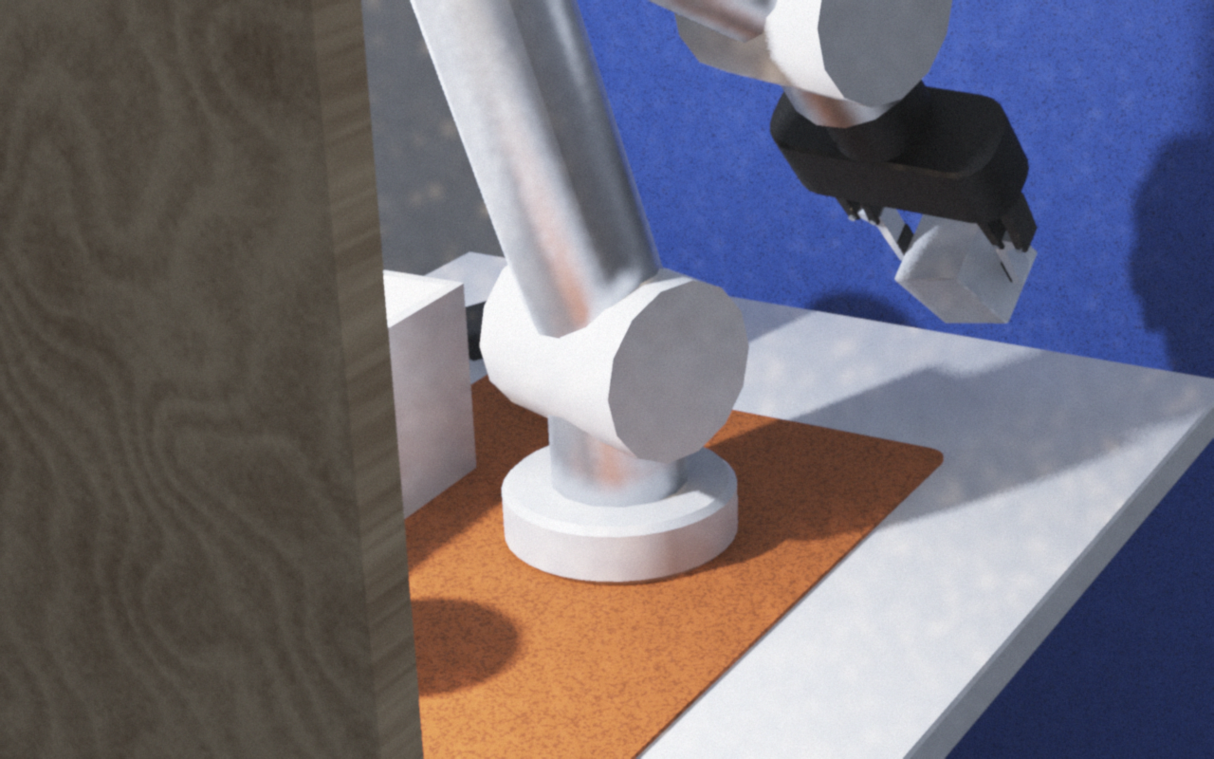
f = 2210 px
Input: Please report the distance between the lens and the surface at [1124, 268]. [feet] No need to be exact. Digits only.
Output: 5
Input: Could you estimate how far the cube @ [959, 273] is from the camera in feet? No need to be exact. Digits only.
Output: 4
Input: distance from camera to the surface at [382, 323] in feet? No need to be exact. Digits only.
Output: 2
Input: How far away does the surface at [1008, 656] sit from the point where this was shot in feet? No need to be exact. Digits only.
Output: 4
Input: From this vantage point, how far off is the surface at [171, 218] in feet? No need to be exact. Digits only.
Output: 2
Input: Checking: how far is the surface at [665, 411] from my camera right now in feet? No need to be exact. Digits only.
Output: 4
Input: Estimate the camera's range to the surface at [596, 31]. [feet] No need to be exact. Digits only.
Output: 6
